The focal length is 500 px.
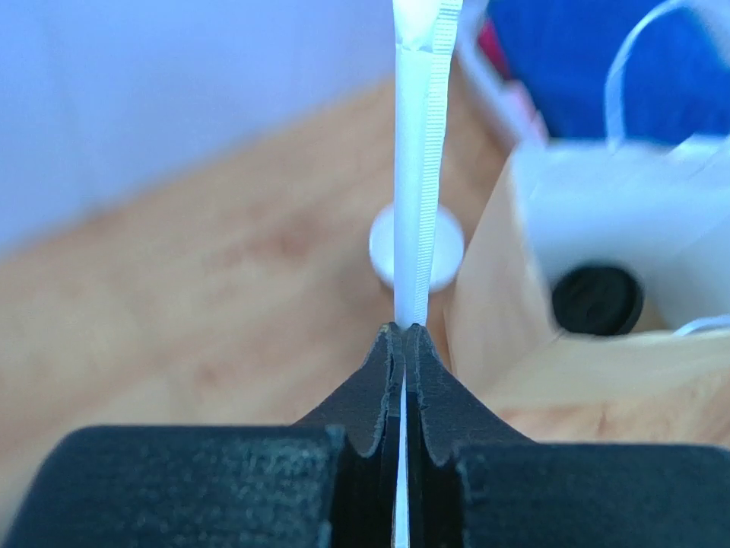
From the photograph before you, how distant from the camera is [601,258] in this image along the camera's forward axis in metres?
0.439

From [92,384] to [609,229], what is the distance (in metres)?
0.492

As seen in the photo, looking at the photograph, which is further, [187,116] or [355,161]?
[355,161]

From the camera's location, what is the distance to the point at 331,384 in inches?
19.36

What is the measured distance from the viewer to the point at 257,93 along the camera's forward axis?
575 mm

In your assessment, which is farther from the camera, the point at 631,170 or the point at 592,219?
the point at 592,219

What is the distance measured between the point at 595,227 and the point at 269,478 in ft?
1.331

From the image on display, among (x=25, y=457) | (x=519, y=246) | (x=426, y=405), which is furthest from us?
(x=25, y=457)

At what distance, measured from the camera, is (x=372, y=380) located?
100 mm

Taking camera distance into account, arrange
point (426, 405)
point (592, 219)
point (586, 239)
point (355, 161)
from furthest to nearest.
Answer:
point (355, 161) > point (586, 239) > point (592, 219) > point (426, 405)

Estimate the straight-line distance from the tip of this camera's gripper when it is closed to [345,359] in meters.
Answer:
0.361

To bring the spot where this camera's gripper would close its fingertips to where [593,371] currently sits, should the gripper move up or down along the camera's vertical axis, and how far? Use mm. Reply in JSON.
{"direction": "down", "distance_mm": 47}

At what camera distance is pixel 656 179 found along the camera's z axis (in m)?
0.320

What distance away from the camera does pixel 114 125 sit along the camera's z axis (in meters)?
0.514

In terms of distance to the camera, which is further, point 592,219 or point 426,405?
point 592,219

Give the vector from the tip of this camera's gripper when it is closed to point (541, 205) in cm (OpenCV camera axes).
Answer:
(11.6, -7.0, 20.1)

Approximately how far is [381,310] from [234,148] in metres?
0.268

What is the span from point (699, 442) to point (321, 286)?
421mm

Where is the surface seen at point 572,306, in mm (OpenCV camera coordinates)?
(186, 29, 427)

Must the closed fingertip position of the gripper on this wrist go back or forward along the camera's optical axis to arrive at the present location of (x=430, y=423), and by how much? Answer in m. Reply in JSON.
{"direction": "back", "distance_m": 0.072}

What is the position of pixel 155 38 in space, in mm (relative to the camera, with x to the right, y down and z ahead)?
(-187, -212, 460)

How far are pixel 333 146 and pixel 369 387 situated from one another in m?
0.541

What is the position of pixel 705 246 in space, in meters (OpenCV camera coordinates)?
(0.290, -0.024, 0.395)

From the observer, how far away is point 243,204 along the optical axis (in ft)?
1.876

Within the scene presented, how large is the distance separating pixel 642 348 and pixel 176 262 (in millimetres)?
456

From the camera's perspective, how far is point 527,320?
11.01 inches

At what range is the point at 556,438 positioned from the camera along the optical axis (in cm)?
47.0
